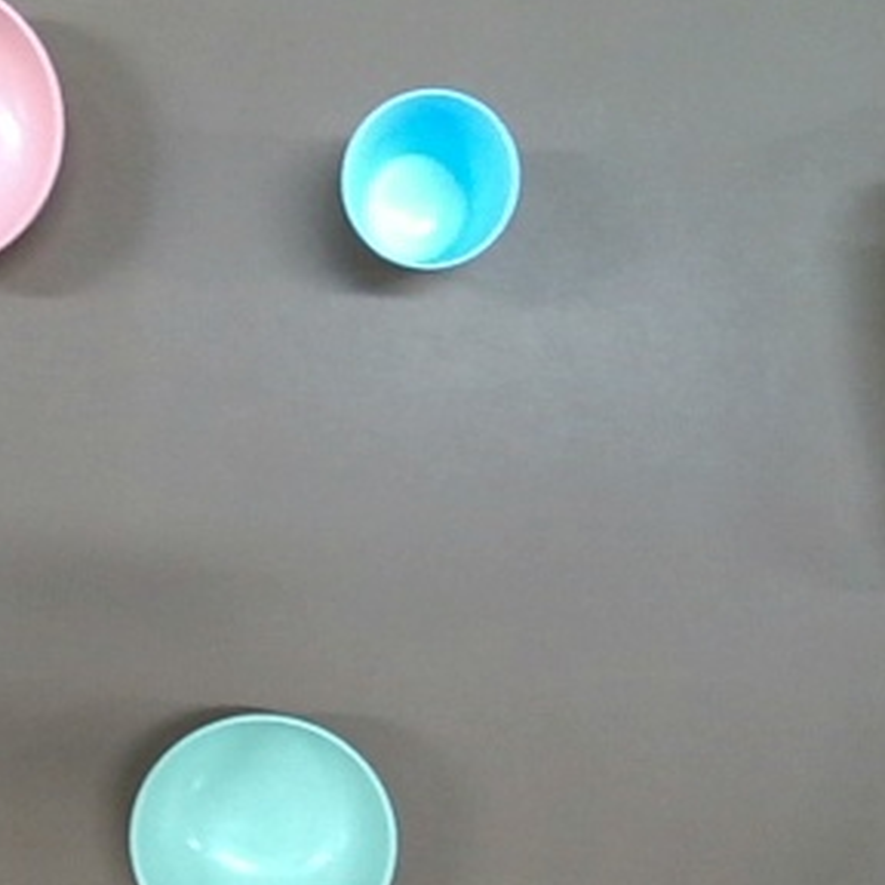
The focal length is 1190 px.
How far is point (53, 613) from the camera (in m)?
0.645
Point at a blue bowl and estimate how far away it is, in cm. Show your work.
Pixel: (431, 158)
Endpoints: (430, 90), (430, 268)
Size in the image = 268 - 90 = 178 px
Physical size: about 8.4 cm
Depth = focal length * physical size / size in the image = 1190 * 8.4 / 178 = 56.2 cm
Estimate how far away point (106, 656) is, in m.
0.648
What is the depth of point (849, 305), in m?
0.600
